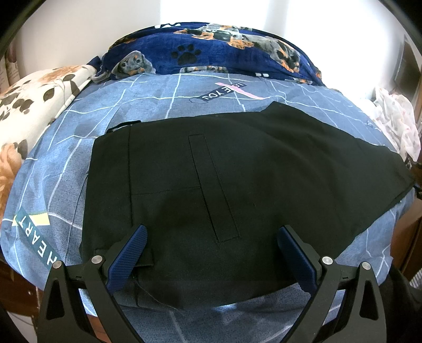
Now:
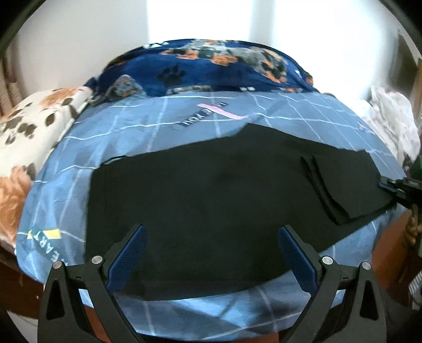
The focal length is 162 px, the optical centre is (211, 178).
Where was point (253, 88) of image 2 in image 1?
[268, 75]
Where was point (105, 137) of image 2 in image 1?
[111, 109]
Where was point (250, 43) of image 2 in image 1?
[265, 33]
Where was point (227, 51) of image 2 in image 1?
[243, 36]
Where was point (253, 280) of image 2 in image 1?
hidden
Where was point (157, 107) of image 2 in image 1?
[170, 83]
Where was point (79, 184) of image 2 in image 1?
[78, 155]
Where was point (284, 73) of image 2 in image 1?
[297, 64]
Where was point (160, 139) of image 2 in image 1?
[178, 111]
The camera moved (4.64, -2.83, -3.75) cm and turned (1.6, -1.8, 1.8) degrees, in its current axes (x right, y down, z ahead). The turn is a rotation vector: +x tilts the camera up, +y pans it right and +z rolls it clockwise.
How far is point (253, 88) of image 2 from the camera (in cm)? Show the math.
Match in image 1: (268, 75)
Lens distortion: too large to triangulate
Depth ≈ 44.8 cm
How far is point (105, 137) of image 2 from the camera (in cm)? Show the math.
Match in image 1: (111, 109)
Lens distortion: too large to triangulate
Depth ≈ 28.9 cm
